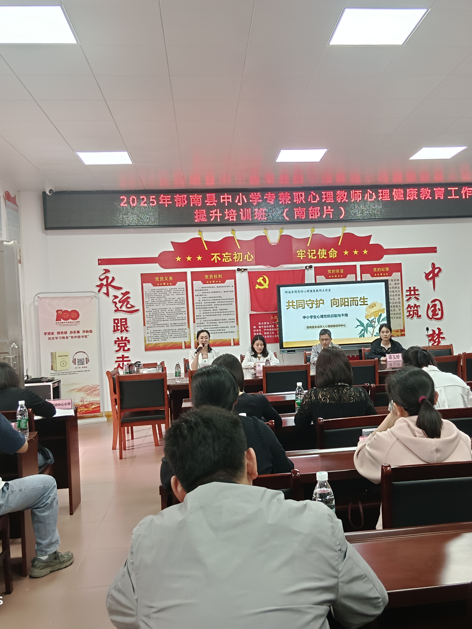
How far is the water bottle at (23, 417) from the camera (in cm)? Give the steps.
Endpoints: (23, 400), (23, 435)
True size ≈ 21.0 cm
Size in the image = 435 − 400 = 35 px
Focal length ≈ 630 px
Distance = focal length × true size / size in the image = 630 × 21.0 / 35 = 378.0 cm
